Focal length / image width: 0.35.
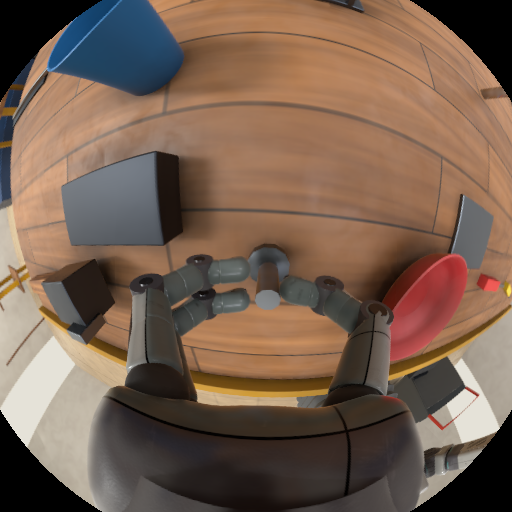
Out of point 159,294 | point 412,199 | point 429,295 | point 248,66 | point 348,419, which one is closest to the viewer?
point 348,419

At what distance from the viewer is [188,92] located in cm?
9.9

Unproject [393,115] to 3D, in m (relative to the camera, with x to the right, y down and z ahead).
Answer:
(0.126, -0.128, 0.093)

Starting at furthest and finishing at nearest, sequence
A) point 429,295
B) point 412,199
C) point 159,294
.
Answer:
point 429,295
point 412,199
point 159,294

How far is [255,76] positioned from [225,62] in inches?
1.27

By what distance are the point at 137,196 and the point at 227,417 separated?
0.13 metres

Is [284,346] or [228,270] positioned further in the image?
[284,346]

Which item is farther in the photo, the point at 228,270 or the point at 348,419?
the point at 228,270

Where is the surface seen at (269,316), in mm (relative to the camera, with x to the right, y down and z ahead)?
(14, 64, 183)

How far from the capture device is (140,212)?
0.11 m

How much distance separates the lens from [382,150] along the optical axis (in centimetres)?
11.0

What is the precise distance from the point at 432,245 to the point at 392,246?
0.07 metres

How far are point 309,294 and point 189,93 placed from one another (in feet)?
0.59

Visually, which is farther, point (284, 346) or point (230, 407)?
point (284, 346)

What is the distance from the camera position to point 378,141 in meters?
0.11

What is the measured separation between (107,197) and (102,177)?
0.02 metres

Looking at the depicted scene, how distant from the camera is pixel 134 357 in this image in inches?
1.46

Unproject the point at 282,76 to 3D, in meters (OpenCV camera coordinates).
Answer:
(0.021, -0.144, 0.092)

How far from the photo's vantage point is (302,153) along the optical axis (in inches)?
4.72

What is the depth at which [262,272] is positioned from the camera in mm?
127

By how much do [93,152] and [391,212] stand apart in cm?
31.5

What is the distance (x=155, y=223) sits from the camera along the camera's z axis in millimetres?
111

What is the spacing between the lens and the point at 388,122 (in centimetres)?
9.8
